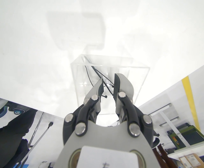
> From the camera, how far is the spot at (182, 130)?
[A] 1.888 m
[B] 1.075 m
A
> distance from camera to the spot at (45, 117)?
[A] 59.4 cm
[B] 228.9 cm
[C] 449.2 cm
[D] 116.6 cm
D
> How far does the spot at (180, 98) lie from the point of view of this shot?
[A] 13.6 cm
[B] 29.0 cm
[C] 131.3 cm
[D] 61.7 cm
C
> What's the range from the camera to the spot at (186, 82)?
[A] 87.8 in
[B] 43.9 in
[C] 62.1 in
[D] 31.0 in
B
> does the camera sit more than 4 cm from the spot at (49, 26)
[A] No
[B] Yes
B
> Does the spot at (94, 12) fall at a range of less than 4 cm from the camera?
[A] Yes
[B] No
B
